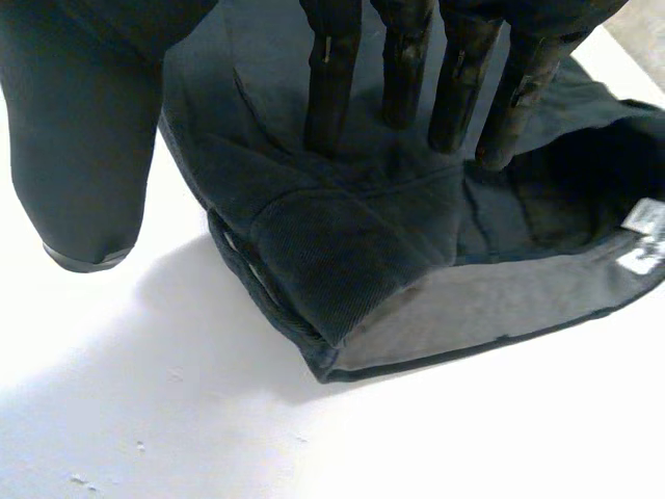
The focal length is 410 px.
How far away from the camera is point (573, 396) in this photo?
0.211m

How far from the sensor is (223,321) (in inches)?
6.94

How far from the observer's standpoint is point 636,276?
9.06 inches

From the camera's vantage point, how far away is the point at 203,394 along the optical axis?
163mm

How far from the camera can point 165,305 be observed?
173 millimetres

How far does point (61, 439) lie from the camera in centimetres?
14.5

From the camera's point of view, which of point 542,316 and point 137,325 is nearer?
point 137,325

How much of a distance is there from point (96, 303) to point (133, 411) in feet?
0.152

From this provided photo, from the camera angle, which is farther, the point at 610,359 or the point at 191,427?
the point at 610,359

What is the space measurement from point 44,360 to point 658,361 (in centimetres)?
33.1

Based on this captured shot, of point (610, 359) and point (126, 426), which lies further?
point (610, 359)

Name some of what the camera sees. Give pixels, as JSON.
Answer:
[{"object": "cloth", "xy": [343, 251]}]

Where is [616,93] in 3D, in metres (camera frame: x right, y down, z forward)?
(0.334, -0.178, 0.471)

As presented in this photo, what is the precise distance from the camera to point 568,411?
0.207 meters

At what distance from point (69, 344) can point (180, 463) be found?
6.3cm

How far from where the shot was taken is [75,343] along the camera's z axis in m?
0.159

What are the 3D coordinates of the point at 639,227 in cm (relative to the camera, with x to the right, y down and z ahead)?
(18.5, -1.1, 24.1)

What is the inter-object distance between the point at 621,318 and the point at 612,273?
0.048 meters
